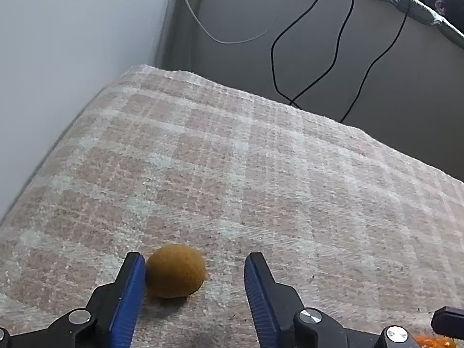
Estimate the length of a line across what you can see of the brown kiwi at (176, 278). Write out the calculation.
Physical size ≈ 2.3 cm
Edge pixels: (176, 244), (176, 298)
Size in pixels = 298 - 244 = 54 px
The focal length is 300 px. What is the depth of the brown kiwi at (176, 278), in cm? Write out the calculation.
Distance = focal length * physical size / size in pixels = 300 * 2.3 / 54 = 12.8 cm
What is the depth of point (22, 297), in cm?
11.1
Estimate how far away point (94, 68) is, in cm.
23.2
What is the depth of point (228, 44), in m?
0.499
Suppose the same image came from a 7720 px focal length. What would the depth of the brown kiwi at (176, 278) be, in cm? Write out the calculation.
Distance = focal length * physical size / size in pixels = 7720 * 2.3 / 54 = 328.8 cm
